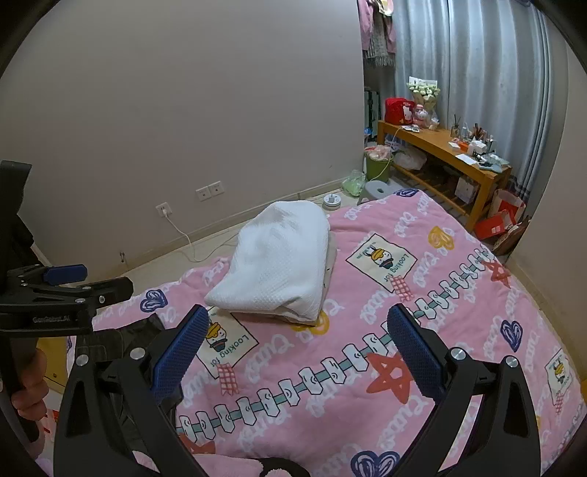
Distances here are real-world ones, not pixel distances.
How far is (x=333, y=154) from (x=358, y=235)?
1.051 metres

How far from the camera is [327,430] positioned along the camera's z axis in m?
0.371

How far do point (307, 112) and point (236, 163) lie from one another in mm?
567

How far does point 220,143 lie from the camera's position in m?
1.212

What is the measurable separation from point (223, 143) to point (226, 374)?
1.207 metres

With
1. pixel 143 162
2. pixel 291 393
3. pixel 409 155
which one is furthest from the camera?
pixel 409 155

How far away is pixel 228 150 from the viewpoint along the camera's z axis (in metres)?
1.266

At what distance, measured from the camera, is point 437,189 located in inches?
56.60

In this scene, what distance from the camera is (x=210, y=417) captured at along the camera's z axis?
0.411 meters

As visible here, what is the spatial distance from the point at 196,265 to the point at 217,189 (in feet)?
1.722

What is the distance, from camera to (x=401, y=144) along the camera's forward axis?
161.3 centimetres

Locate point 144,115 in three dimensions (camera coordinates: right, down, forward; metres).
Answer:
(-0.805, -0.690, 0.878)

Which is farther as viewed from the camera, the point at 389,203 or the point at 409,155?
the point at 409,155

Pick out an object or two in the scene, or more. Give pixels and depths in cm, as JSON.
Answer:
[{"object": "wooden desk", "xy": [440, 147], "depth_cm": 119.9}]

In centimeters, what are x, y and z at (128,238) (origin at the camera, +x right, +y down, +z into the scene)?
(-118.5, -3.7, 130.9)

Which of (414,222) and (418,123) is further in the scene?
(418,123)

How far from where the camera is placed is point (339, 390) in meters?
0.442

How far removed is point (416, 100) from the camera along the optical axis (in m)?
1.388
